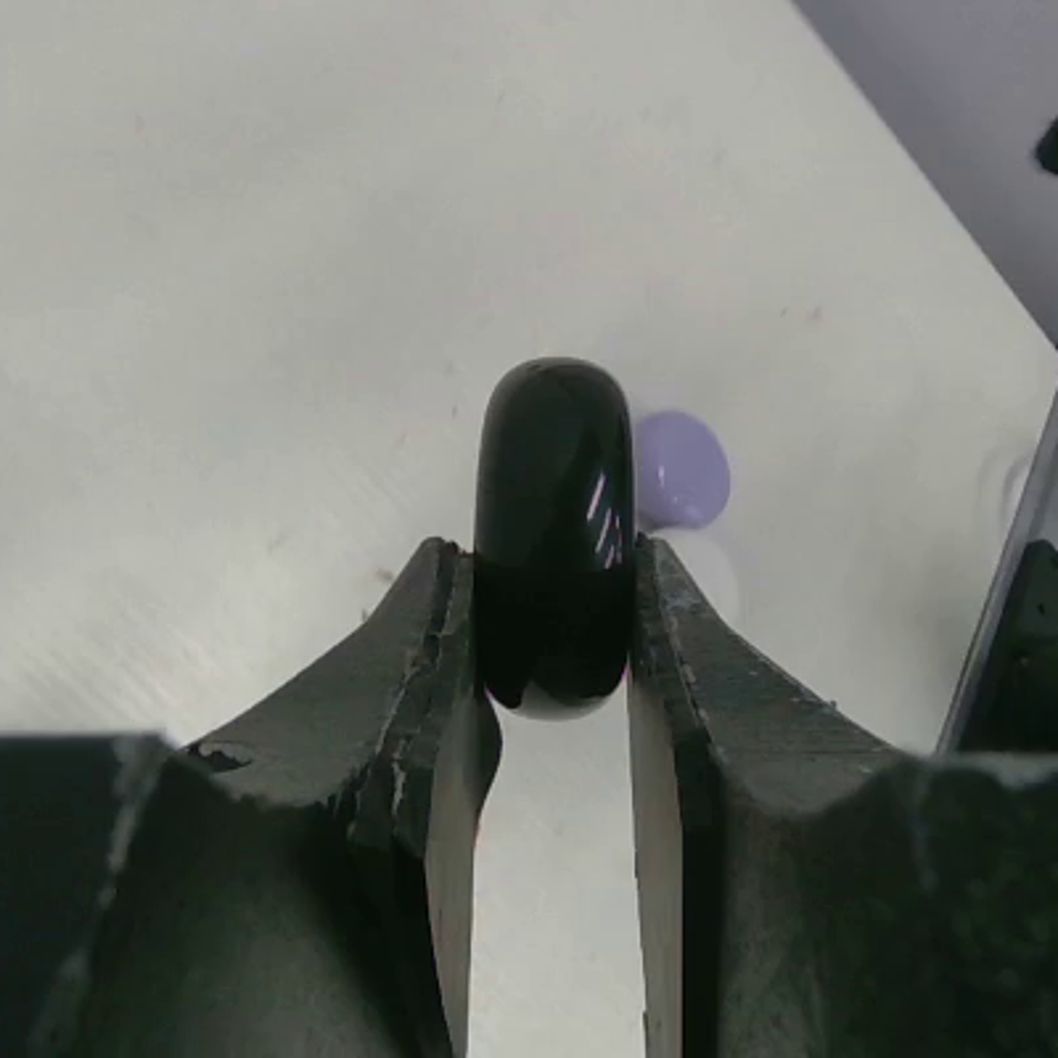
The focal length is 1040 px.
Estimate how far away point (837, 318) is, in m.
0.55
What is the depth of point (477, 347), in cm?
39.3
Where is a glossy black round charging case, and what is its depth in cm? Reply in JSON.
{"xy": [556, 517], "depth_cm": 12.4}
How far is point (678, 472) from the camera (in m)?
0.40
